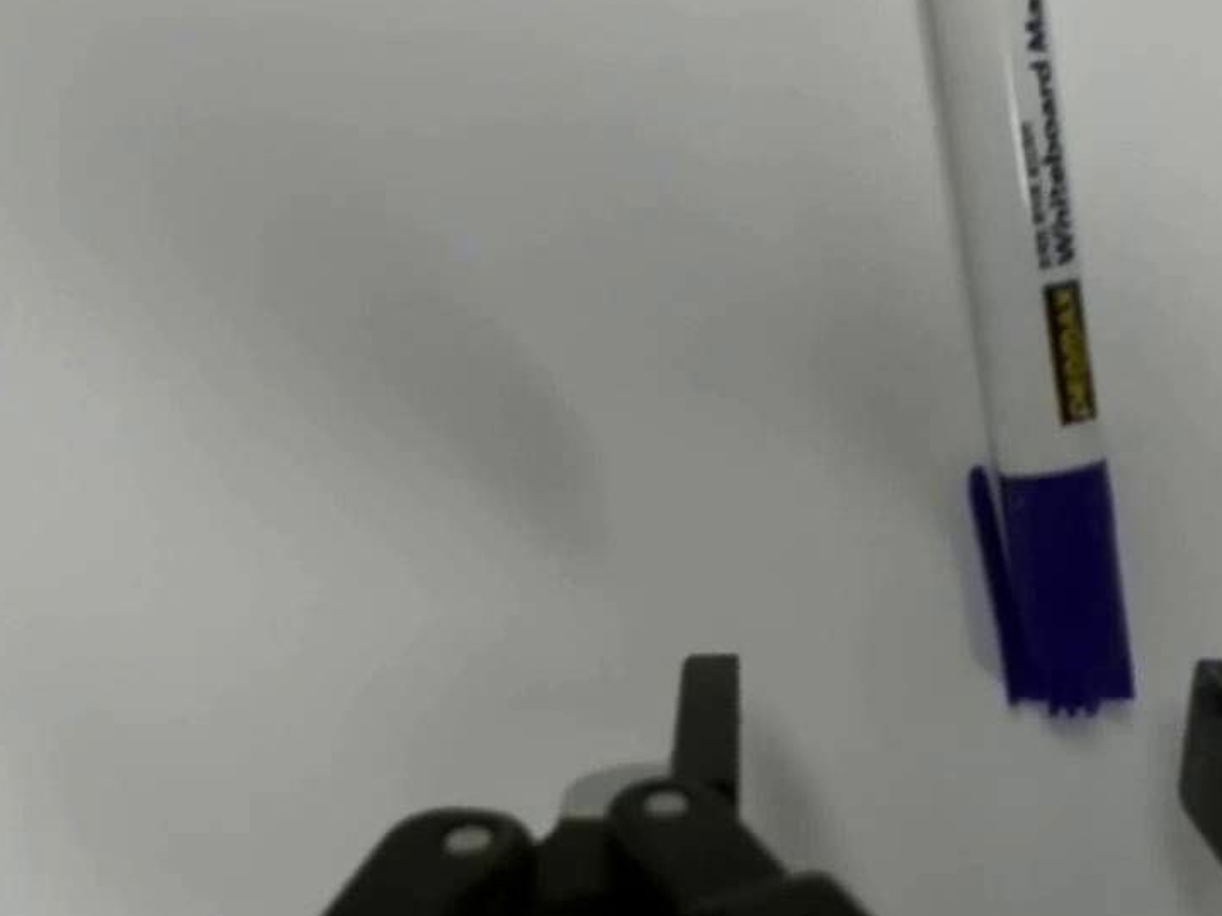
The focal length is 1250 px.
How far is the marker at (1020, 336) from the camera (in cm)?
17.5
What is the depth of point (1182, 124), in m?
0.180
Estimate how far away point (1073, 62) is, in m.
0.179
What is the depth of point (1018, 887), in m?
0.208
